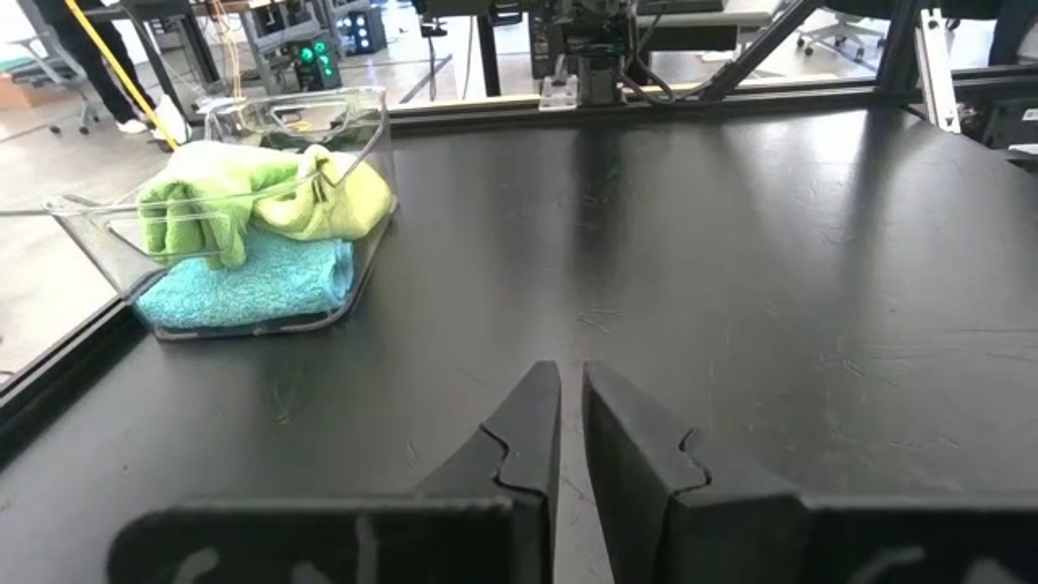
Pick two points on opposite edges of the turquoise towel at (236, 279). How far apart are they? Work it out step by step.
Physical size ≈ 14.8 cm
Edges: (143, 294), (351, 261)
Apparent size = √((351 − 143)² + (294 − 261)²) = 211 px
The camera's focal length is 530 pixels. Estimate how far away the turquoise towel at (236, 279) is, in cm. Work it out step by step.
Distance = focal length × physical size / apparent size = 530 × 14.8 / 211 = 37.2 cm
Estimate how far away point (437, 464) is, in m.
0.273
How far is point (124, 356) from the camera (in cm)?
37.5
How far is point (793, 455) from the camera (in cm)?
25.9
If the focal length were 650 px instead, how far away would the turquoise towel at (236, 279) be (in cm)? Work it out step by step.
Distance = focal length × physical size / apparent size = 650 × 14.8 / 211 = 45.6 cm
